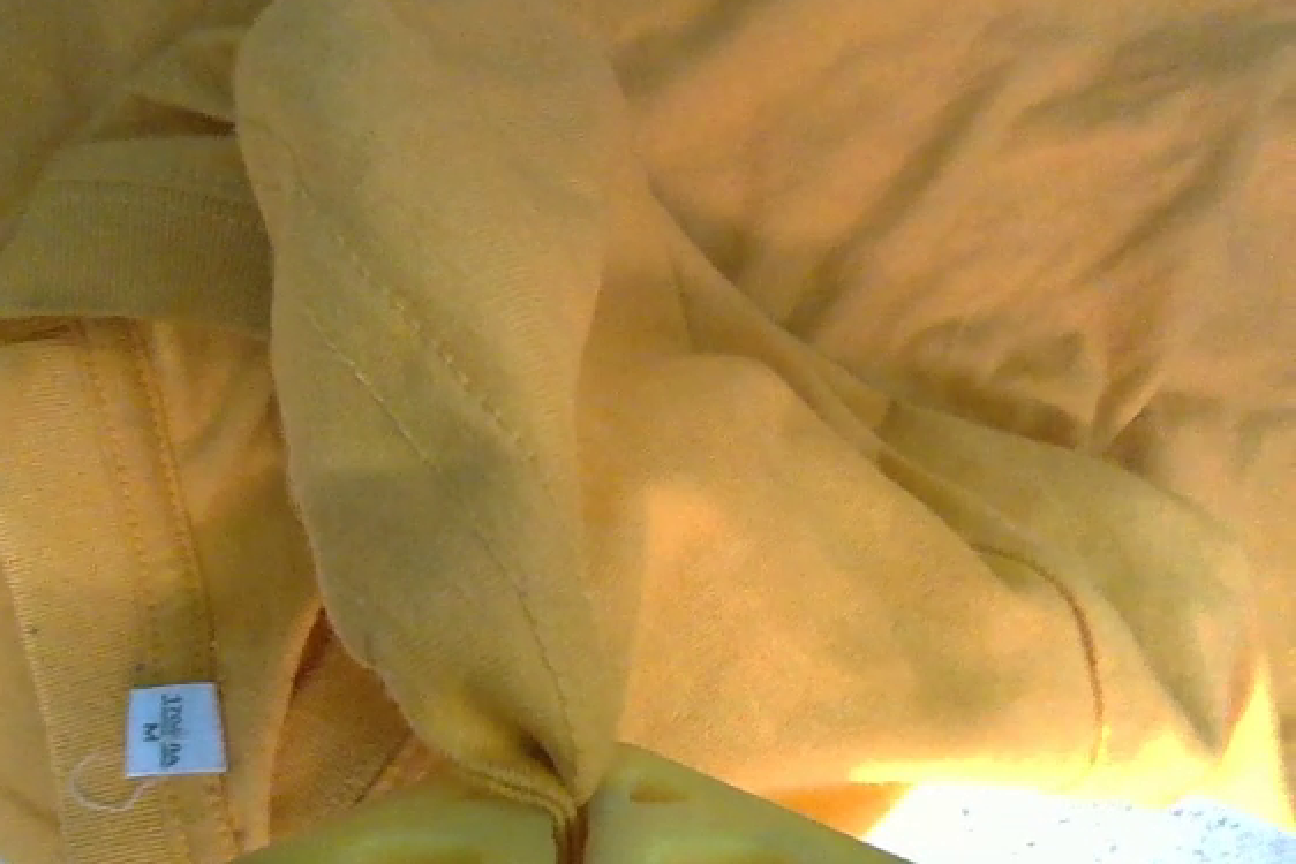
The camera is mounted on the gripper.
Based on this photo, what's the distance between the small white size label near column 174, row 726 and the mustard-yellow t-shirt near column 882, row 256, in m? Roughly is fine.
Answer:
0.19
